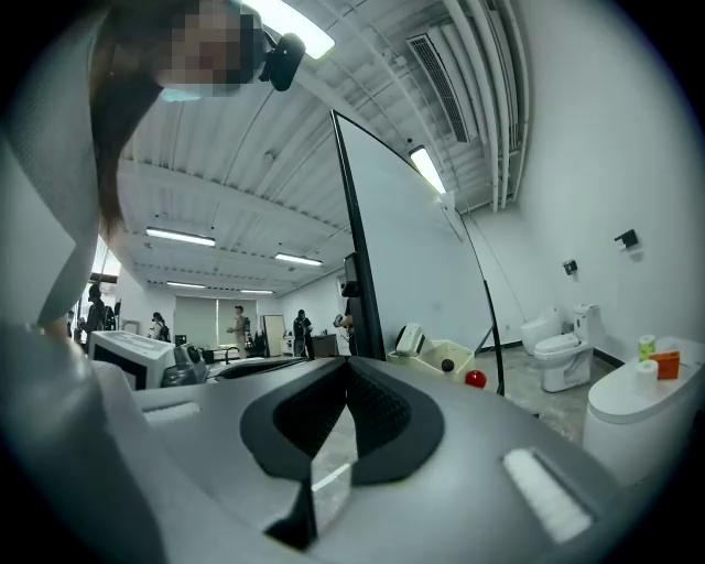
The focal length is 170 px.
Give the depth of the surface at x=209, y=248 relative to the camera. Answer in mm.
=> The distance between the lens and the surface at x=209, y=248 is 2732 mm.
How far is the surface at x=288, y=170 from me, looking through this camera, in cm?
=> The camera is separated from the surface at x=288, y=170 by 164.6 cm.
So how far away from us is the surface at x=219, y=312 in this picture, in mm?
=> In this image, the depth of the surface at x=219, y=312 is roughly 4630 mm.
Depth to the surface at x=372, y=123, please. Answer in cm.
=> In this image, the depth of the surface at x=372, y=123 is roughly 126.4 cm.
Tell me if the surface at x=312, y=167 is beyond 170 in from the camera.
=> No
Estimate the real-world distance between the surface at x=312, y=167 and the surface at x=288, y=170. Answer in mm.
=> Going straight from the surface at x=312, y=167 to the surface at x=288, y=170 covers 279 mm.
